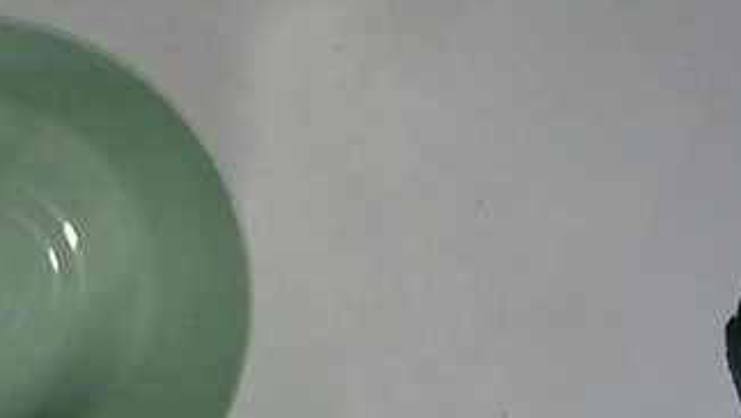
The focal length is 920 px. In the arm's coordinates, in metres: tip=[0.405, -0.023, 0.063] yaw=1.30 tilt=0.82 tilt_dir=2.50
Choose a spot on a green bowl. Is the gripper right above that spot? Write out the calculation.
Green bowl: pixel (40, 295)
Spot straight below the gripper: (108, 280)
Offset right in the image ≈ -0.016 m
Offset up in the image ≈ -0.005 m
Image right, in the arm's axes = (cos(yaw), sin(yaw)) = (cos(1.30), sin(1.30)) = (0.267, 0.964)
Image up, in the arm's axes = (-sin(yaw), cos(yaw)) = (-0.964, 0.267)
Move = offset right × image right + offset up × image up = -0.016 × (0.267, 0.964) + (-0.005) × (-0.964, 0.267) = (0.001, -0.017) m
Goal = tip + move = (0.405, -0.023) + (0.001, -0.017) = (0.406, -0.040) m
Length of the move = √(0.001² + (-0.017)²) = 0.017 m
Lined up (within 0.02 m)? 0.017 < 0.02, so yes
